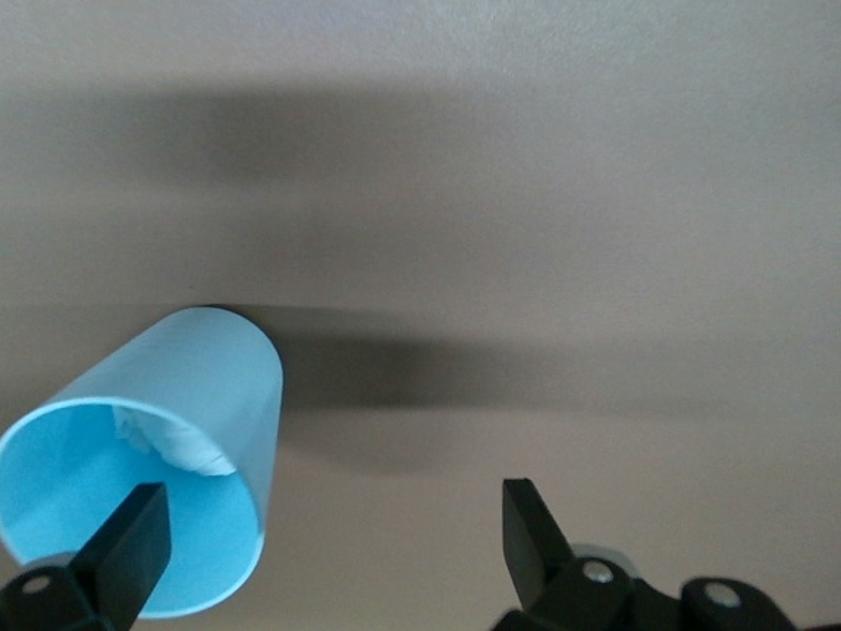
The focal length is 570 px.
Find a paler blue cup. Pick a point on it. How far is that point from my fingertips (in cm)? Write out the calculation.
Where the fingertips would meet: pixel (337, 487), depth: about 16.4 cm
Paler blue cup: pixel (187, 396), depth: about 16.3 cm
Ahead = object depth - fingertip depth = 16.3 - 16.4 = -0.1 cm
Right of the fingertips: about -4.3 cm
Down from the fingertips: about -2.6 cm
Straight-line distance = sqrt(ahead^2 + right^2 + down^2) = sqrt((-0.1)^2 + (-4.3)^2 + (-2.6)^2) = 5.0 cm
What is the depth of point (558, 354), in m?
0.224
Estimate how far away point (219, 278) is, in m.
0.218
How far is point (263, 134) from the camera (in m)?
0.197
